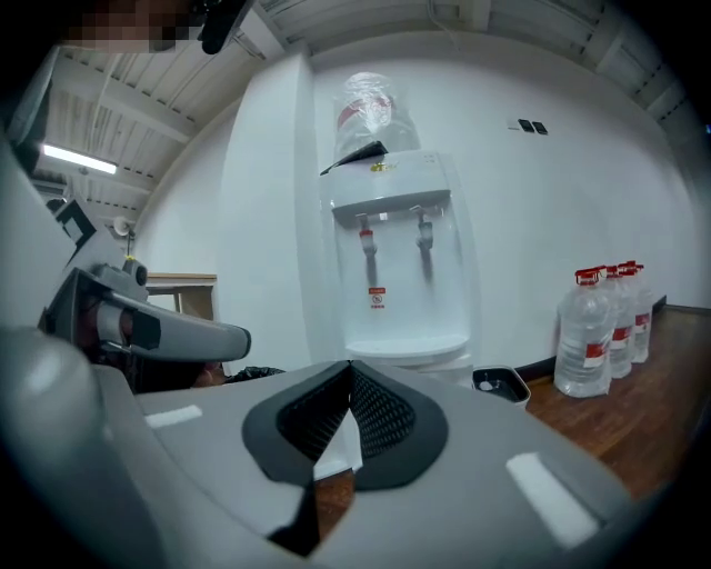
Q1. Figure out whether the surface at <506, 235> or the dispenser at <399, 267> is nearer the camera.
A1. dispenser at <399, 267>

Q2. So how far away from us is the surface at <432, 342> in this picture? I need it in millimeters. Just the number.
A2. 287

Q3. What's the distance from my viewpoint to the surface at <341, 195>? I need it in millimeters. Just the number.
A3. 320

